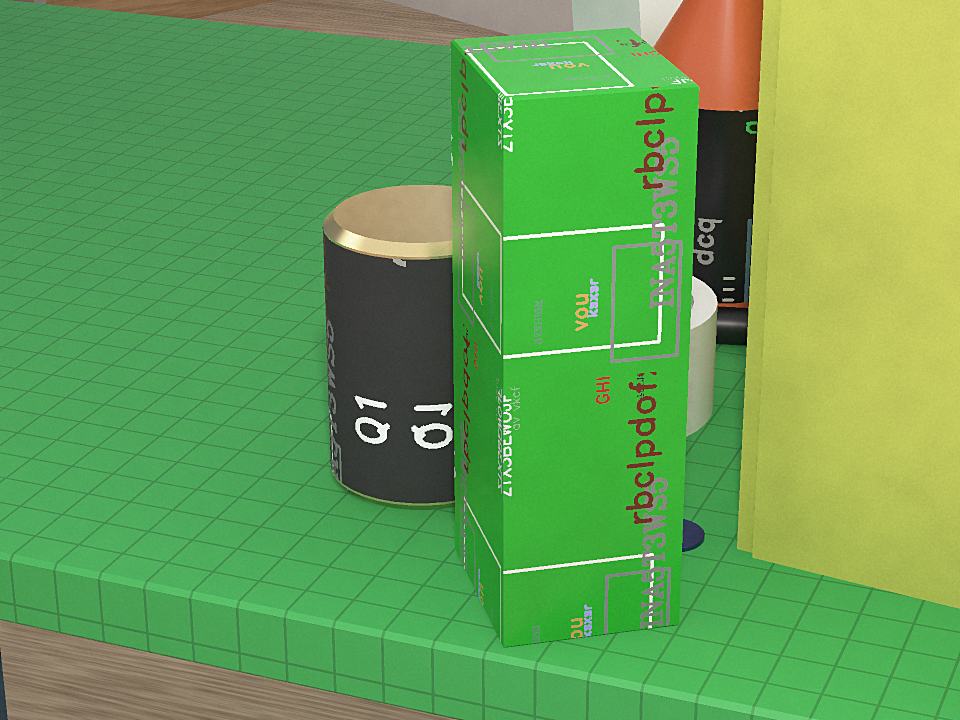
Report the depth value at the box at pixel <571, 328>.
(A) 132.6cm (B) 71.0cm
B
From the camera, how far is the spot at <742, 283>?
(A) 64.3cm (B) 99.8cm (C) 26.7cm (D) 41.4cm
B
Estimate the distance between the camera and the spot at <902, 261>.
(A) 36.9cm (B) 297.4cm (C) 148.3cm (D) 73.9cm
D
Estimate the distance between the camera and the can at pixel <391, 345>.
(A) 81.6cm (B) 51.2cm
A
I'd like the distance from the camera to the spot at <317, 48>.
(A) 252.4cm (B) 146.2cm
B
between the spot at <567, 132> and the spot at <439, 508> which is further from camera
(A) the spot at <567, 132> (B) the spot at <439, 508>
B
